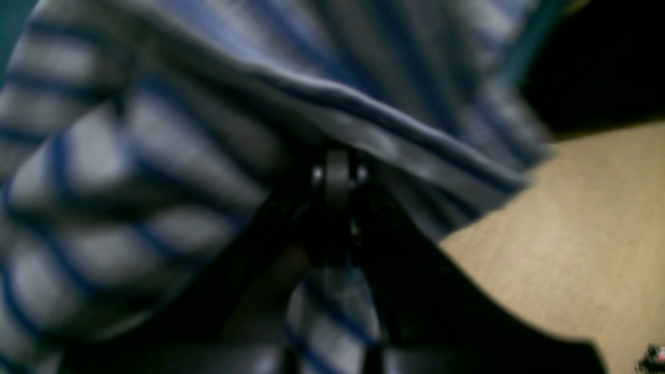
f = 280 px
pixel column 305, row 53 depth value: 111 mm
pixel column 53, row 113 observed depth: 108 mm
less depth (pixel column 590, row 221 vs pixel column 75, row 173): Pixel column 75, row 173
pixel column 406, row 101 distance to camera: 120 mm
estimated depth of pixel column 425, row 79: 119 mm
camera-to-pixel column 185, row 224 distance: 112 mm
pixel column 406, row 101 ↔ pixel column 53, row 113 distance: 141 mm
